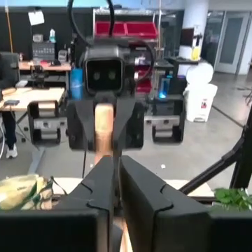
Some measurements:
[request] Which is closer: the surface at (179,202), the surface at (194,39)? Tell me briefly.
[reply] The surface at (179,202), I think.
[request] Report the point-to-point distance between the surface at (195,51) and the surface at (194,39). In centimetres, please. Tell me briefly.
[reply] Roughly 19 cm.
[request] How far is the surface at (153,165) to the surface at (21,66), in centimetres? Tell me briefly.
[reply] Looks like 300 cm.
[request] When you look at this picture and think about how far things are from the camera, which would you say is nearer, the surface at (153,165) or the surface at (195,51)? Tell me briefly.
[reply] Pretty sure it's the surface at (153,165).
[request] Need the farther of the surface at (199,108) and the surface at (159,27) from the camera. Tell me briefly.
[reply] the surface at (159,27)
